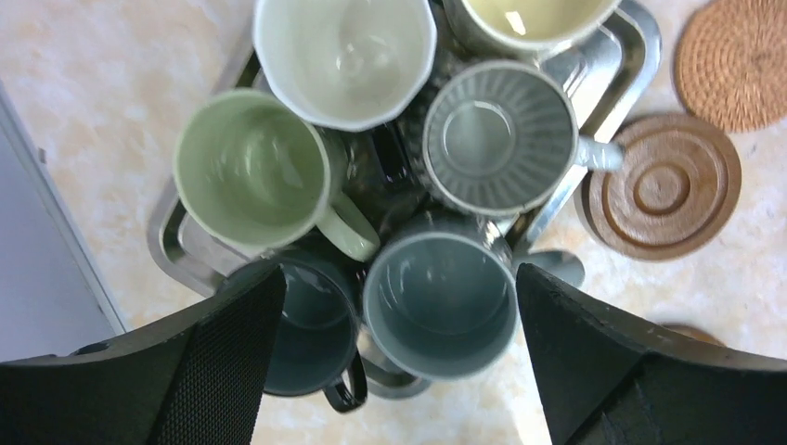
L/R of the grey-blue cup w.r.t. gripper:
right
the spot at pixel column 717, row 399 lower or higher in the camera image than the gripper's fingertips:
lower
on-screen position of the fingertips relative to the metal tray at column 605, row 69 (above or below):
below
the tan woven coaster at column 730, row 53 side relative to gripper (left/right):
right
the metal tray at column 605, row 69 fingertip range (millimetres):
239
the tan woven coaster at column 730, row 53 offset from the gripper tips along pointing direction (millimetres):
189
